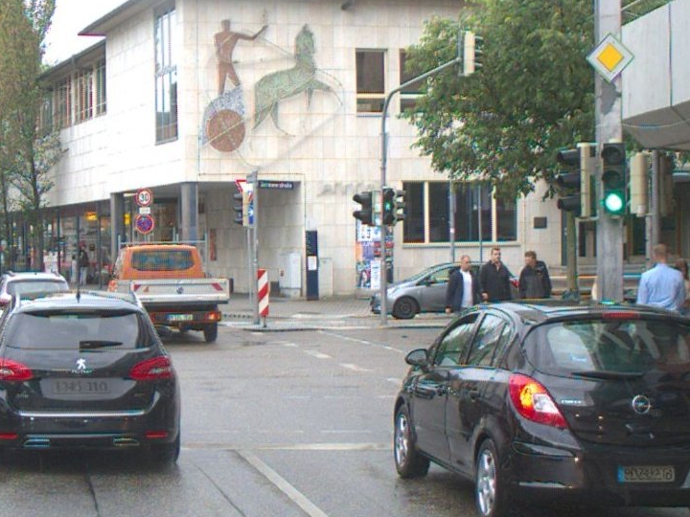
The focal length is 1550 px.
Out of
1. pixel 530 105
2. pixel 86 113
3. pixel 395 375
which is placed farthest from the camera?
pixel 86 113

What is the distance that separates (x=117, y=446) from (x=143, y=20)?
143ft

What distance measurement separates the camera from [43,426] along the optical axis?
1223 cm

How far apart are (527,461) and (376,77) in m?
48.4

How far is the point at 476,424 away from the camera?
9.86 metres

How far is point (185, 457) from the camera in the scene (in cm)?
1301

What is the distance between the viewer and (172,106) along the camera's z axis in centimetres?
5166

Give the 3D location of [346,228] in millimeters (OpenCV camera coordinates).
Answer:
(28, -950, 52118)

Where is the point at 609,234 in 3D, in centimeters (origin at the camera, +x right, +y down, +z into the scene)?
(948, -84, 5767)

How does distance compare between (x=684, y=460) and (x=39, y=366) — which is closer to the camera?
(x=684, y=460)

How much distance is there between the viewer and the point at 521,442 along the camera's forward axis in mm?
9880

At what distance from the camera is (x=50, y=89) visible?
7625 cm

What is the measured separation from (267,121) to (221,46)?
2.80 meters

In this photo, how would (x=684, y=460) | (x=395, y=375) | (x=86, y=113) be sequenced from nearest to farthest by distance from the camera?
(x=684, y=460)
(x=395, y=375)
(x=86, y=113)

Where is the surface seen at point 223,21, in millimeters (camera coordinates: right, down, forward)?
(-3956, -7376, 50469)

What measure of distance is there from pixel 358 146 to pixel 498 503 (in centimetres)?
4239

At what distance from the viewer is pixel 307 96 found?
169ft

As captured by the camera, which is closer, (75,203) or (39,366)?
(39,366)

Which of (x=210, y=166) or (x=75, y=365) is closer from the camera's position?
(x=75, y=365)

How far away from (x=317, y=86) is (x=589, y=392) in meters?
42.5

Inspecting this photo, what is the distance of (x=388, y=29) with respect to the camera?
52.7 meters

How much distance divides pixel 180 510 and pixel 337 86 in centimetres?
4188

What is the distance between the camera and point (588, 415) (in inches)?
386
